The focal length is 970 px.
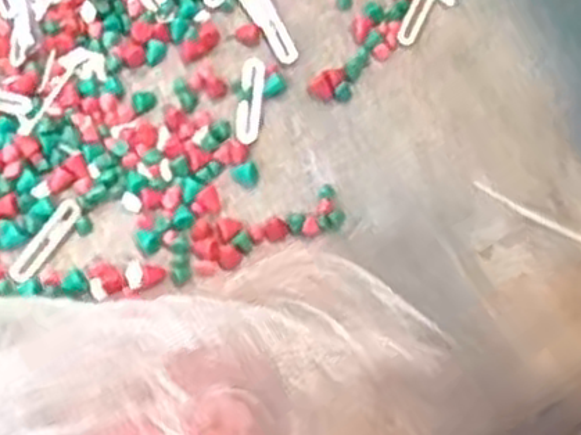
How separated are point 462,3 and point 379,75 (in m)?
0.082

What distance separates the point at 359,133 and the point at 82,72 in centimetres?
18.7

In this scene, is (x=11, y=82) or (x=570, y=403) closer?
(x=570, y=403)

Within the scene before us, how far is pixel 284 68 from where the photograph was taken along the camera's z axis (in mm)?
646

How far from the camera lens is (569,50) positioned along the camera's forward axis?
2.183ft

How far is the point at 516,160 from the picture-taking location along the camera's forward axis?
2.036ft

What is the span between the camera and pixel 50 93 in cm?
63.0

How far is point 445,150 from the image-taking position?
0.623 meters

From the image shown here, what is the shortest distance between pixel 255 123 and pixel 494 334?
0.663ft

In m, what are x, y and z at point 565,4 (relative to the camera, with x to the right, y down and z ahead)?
(0.185, -0.144, 0.656)

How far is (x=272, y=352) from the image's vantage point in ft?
1.404

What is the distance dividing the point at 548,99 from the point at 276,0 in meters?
0.194

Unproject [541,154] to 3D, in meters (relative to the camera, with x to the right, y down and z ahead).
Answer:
(0.160, -0.041, 0.627)

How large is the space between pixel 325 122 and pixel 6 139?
20.6 centimetres

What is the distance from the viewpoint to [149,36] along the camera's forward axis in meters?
0.644

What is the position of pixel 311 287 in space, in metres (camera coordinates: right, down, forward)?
(0.010, 0.035, 0.488)

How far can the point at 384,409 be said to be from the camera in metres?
0.448

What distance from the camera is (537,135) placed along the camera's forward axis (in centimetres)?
63.1

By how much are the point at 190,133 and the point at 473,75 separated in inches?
7.54
